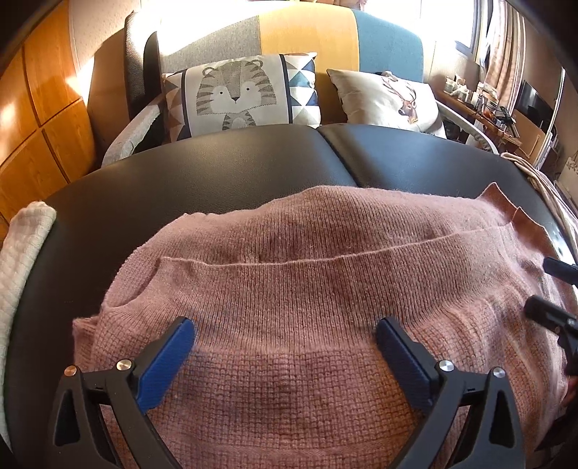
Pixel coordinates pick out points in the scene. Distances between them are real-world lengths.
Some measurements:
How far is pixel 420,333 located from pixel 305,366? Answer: About 2.5in
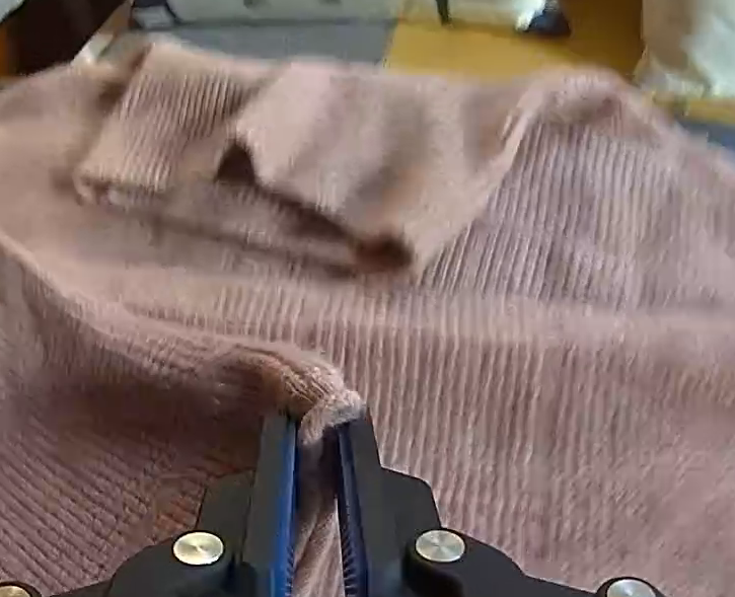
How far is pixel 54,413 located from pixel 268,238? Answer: About 3.4in
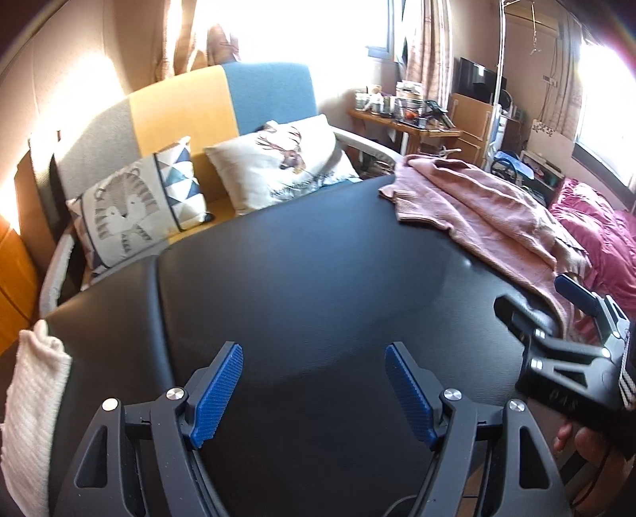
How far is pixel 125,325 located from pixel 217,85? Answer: About 36.3in
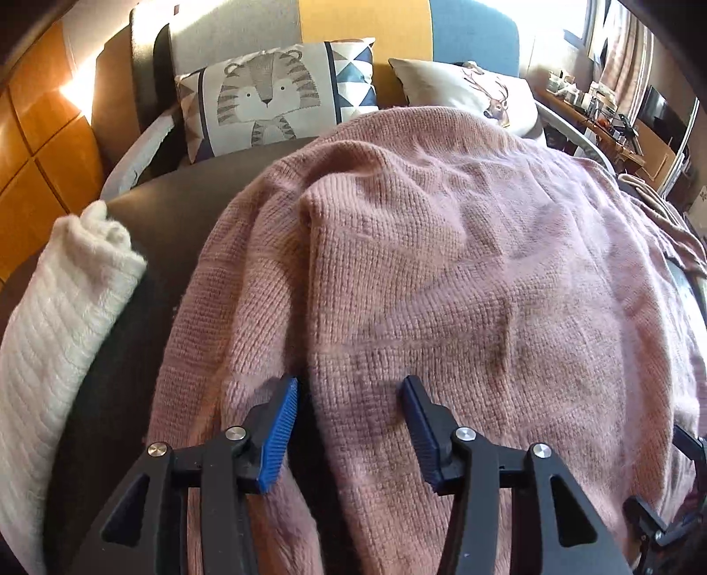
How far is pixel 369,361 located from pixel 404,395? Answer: About 0.9in
